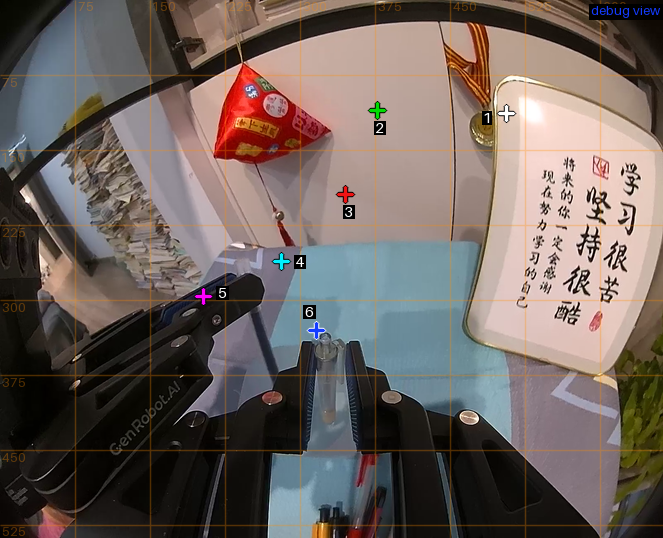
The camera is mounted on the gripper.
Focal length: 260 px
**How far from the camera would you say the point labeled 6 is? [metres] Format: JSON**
{"result_m": 0.275}

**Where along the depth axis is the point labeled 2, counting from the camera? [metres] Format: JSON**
{"result_m": 0.368}

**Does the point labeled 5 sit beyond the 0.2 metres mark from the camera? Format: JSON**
{"result": false}

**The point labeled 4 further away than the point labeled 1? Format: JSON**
{"result": true}

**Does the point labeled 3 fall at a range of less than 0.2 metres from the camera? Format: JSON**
{"result": false}

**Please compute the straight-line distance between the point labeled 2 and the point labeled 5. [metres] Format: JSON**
{"result_m": 0.426}

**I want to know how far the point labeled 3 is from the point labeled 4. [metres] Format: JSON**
{"result_m": 0.247}

